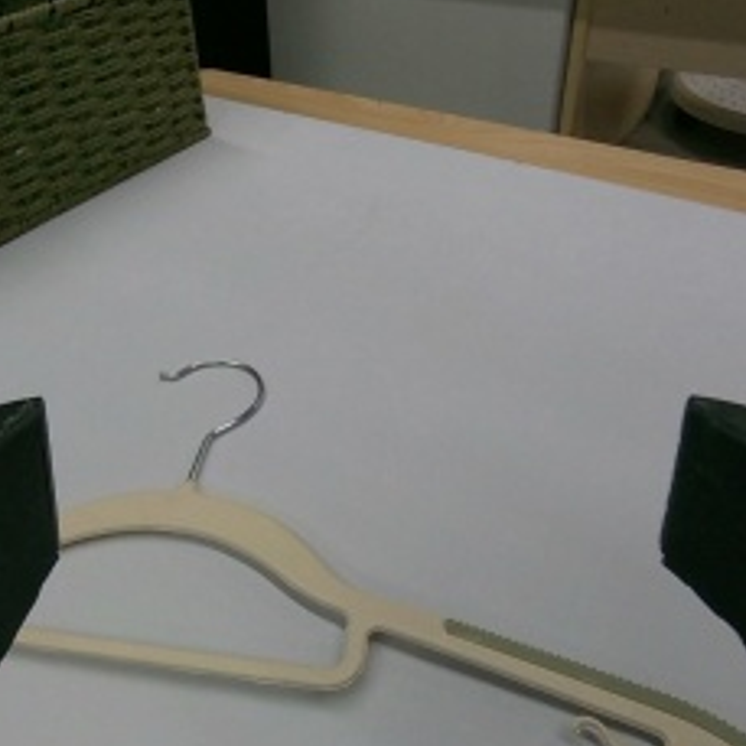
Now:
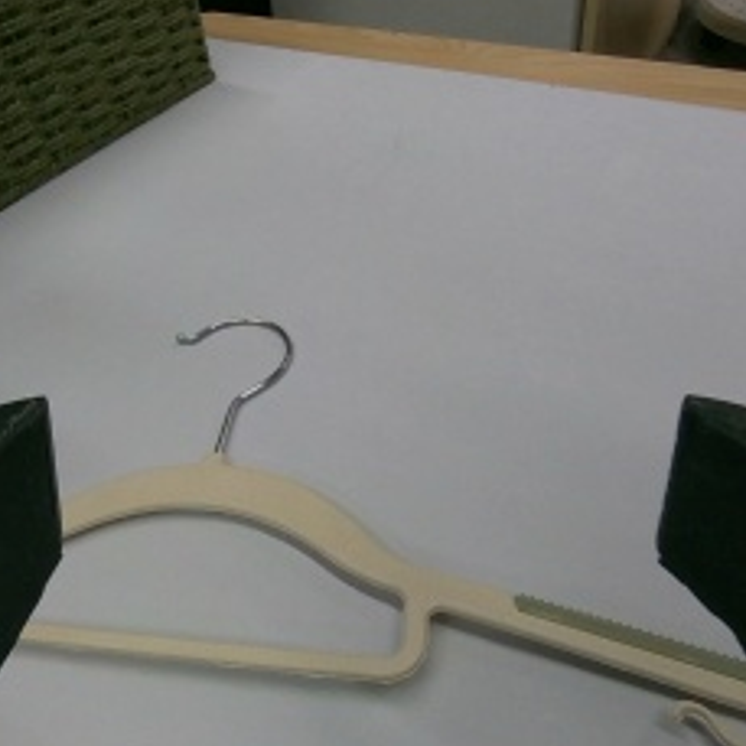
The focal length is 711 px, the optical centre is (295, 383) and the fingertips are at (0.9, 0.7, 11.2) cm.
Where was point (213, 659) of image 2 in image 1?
[172, 664]
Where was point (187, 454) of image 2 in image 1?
[162, 481]
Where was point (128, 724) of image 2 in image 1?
[92, 720]
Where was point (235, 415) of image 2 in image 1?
[208, 448]
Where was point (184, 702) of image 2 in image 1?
[143, 702]
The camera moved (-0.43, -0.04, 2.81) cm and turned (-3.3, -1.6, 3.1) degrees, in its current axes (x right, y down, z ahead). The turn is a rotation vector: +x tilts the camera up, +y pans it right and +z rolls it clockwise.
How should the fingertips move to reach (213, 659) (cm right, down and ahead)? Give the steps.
Match in image 1: (172, 664)
Lens distortion: small
Without the rotation = (172, 664) rotated by (3.3, 1.6, -3.1) degrees = (209, 622)
Disparity in y = 622 − 659 = -37 px
Pixels from centre = 622 − 383 = 239 px
Depth = (focal length × move down − pixels from centre × move ahead) / disparity = (711 × (-0.04) − 239 × 2.81) / (-37) = (-28.44 − 671.59) / (-37) = -700.03 / (-37) = 18.9 cm
Right of the camera = (x − centre x) × depth / focal length = (213 − 295) × 18.9 / 711 = -2.2 cm
Down from the camera = (y − centre y) × depth / focal length = (659 − 383) × 18.9 / 711 = 7.3 cm
From the fingertips = (right, down, depth) − fingertips = (-2.2, 7.3, 18.9) − (0.9, 0.7, 11.2) = (-3.1, 6.6, 7.7) cm
Between the fingers? no
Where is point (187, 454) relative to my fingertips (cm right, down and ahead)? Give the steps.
Match in image 1: (162, 481)
Lens distortion: small
Without the rotation = (162, 481) rotated by (3.3, 1.6, -3.1) degrees = (188, 446)
Disparity in y = 446 − 454 = -8 px, too small to triangulate
Depth by eye ≈ 26.0 cm
Right of the camera = (x − centre x) × depth / focal length = (187 − 295) × 26.0 / 711 = -3.9 cm
Down from the camera = (y − centre y) × depth / focal length = (454 − 383) × 26.0 / 711 = 2.6 cm
From the fingertips = (right, down, depth) − fingertips = (-3.9, 2.6, 26.0) − (0.9, 0.7, 11.2) = (-4.8, 1.9, 14.8) cm
Between the fingers? no
